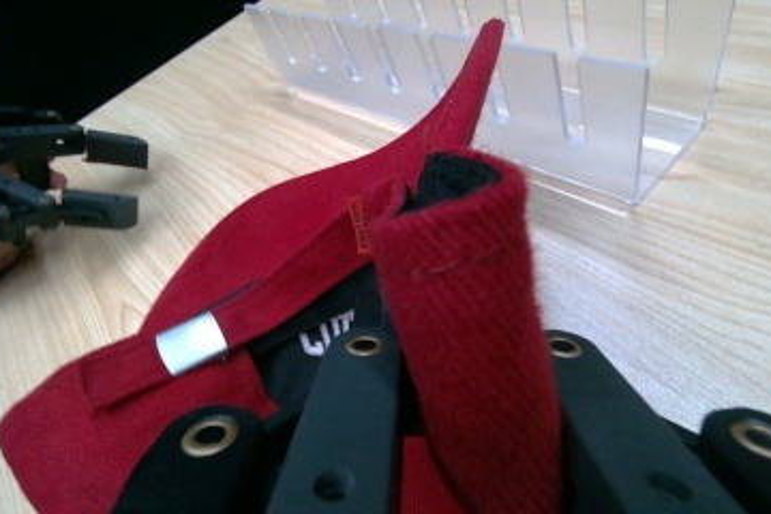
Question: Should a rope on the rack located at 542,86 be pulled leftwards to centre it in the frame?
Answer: yes

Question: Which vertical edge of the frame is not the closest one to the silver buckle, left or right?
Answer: right

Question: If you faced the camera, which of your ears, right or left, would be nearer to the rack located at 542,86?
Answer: left

